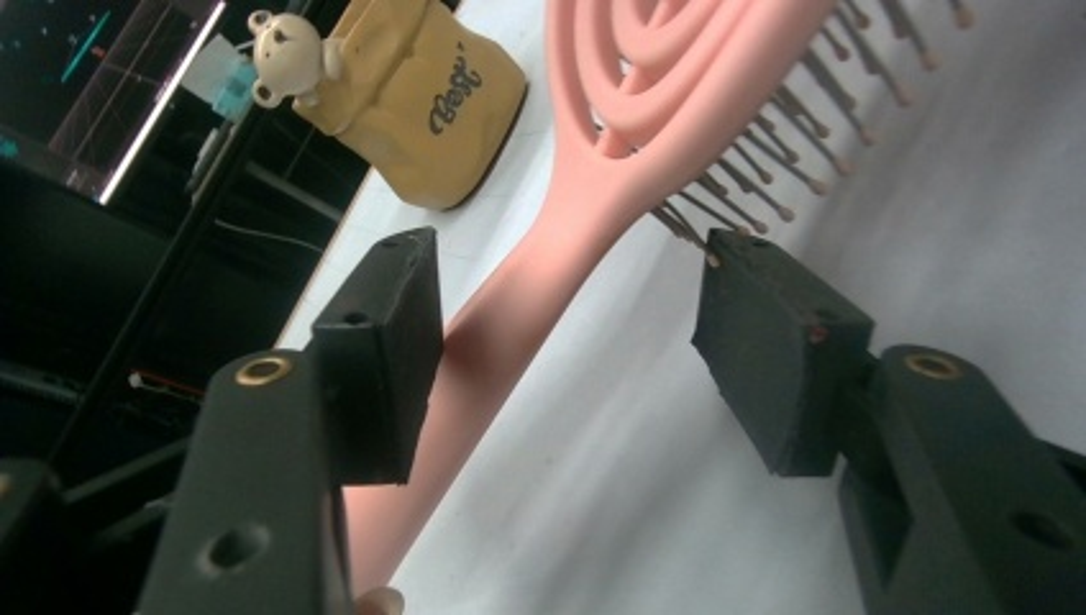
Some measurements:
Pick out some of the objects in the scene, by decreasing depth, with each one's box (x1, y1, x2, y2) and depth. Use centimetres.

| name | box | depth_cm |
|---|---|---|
| yellow bear container | [292, 0, 525, 210] | 22.5 |
| pink hair brush | [346, 0, 835, 592] | 9.0 |

